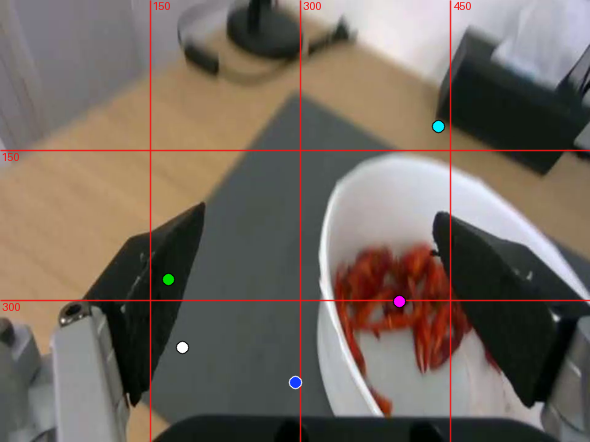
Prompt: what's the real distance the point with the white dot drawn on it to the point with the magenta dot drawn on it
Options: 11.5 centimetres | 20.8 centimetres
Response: 20.8 centimetres

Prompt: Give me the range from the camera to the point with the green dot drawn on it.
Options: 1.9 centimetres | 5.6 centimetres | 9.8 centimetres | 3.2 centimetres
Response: 9.8 centimetres

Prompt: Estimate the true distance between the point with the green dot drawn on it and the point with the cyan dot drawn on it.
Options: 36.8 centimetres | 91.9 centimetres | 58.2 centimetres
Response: 58.2 centimetres

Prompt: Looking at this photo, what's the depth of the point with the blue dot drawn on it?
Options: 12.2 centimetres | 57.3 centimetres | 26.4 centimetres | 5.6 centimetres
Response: 26.4 centimetres

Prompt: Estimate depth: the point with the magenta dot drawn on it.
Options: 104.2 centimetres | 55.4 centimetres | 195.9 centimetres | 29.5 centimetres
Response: 29.5 centimetres

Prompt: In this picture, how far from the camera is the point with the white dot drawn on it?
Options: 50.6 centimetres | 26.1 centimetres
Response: 26.1 centimetres

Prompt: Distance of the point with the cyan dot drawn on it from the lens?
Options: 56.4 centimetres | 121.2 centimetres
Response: 56.4 centimetres

